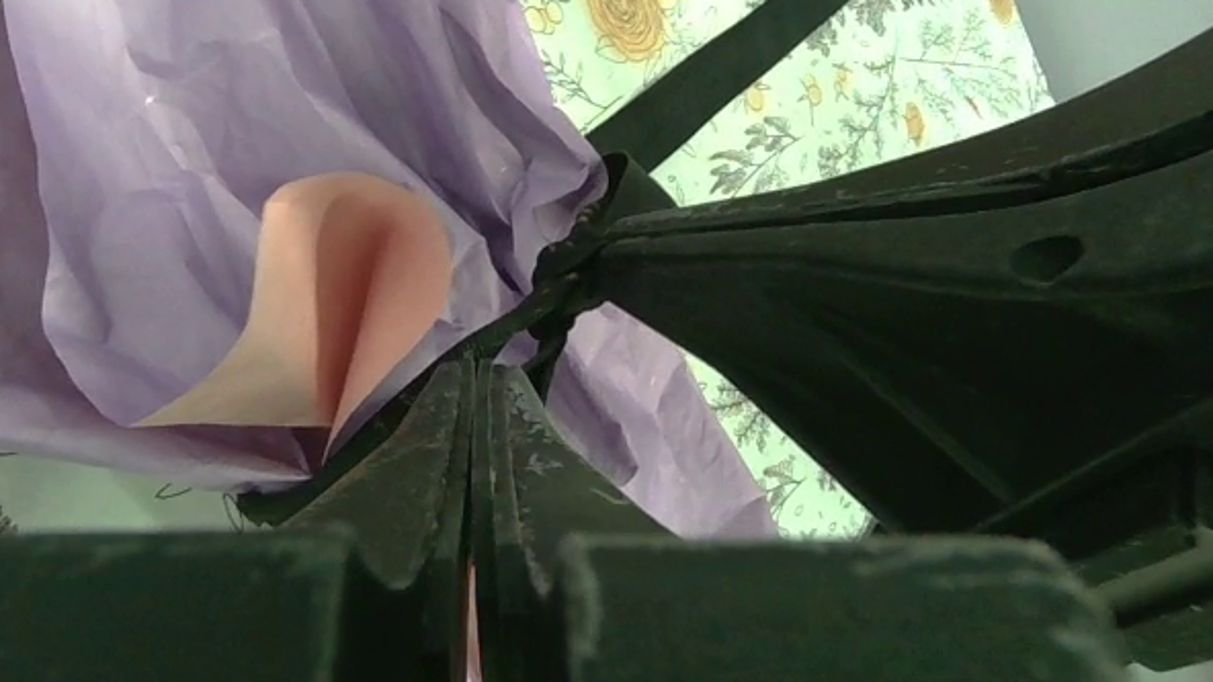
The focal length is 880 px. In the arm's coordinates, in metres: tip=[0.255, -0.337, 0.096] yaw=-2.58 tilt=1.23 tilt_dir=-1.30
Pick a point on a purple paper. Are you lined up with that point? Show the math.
Purple paper: at (37, 7)
Where the gripper would land if lowered vertically: (272, 419)
Error right in the image ≈ -0.070 m
Error up in the image ≈ 0.064 m
Image right, in the arm's axes = (cos(yaw), sin(yaw)) = (cos(-2.58), sin(-2.58)) = (-0.846, -0.533)
Image up, in the arm's axes = (-sin(yaw), cos(yaw)) = (0.533, -0.846)
Move = error right × image right + error up × image up = -0.070 × (-0.846, -0.533) + 0.064 × (0.533, -0.846) = (0.093, -0.017) m
New position = tip + move = (0.255, -0.337) + (0.093, -0.017) = (0.348, -0.354) m
Distance to move = √(0.093² + (-0.017)²) = 0.095 m
Lined up (within 0.02 m)? 0.095 ≥ 0.02, so no
